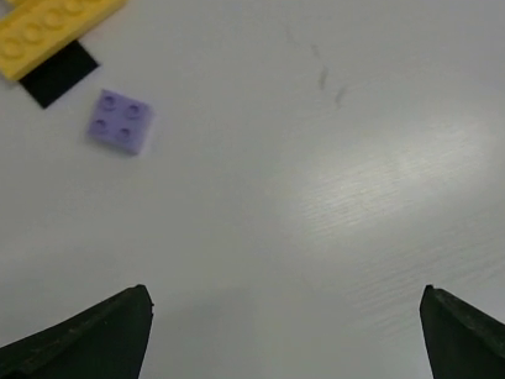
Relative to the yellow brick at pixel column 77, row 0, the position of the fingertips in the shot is lower.
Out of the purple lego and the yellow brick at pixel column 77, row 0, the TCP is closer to the purple lego.
